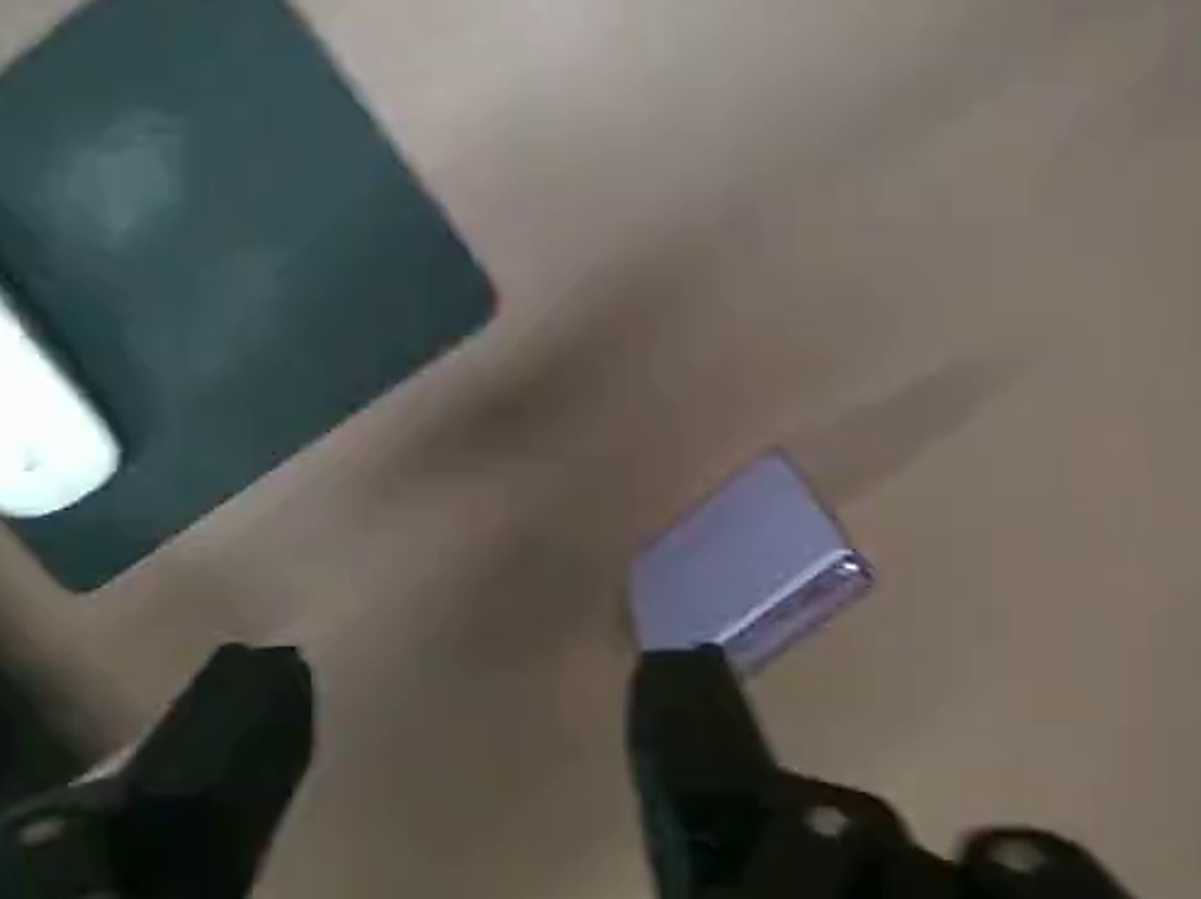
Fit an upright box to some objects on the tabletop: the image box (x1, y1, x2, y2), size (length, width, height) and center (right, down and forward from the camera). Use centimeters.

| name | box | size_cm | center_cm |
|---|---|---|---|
| purple box | [632, 452, 873, 673] | [7.3, 1.9, 8.6] | [4.3, 3.9, 32.7] |

